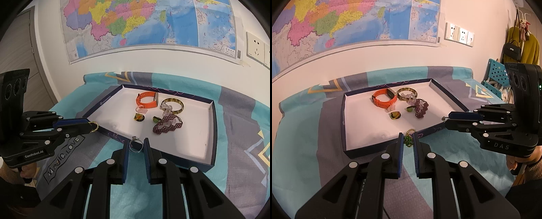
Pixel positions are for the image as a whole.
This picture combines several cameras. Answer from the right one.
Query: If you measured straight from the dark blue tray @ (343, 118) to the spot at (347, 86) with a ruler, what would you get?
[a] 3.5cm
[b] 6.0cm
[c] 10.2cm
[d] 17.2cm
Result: d
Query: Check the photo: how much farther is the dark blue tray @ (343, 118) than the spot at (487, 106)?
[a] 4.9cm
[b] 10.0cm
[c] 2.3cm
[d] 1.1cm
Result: a
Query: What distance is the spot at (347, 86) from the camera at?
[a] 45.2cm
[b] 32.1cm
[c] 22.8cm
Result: b
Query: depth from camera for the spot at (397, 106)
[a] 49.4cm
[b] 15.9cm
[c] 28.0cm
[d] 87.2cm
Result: c
